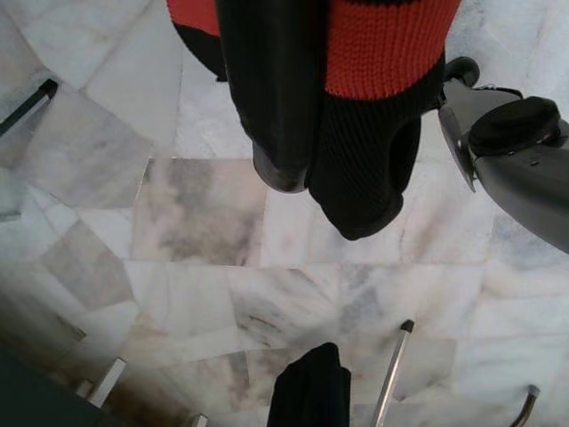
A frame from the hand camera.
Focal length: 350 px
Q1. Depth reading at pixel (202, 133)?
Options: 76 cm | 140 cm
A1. 76 cm

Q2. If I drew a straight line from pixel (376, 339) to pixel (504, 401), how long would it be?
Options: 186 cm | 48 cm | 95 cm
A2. 48 cm

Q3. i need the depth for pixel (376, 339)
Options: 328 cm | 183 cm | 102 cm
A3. 102 cm

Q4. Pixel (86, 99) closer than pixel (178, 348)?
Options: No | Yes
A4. Yes

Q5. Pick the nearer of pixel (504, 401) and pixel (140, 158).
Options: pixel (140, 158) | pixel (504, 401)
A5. pixel (140, 158)

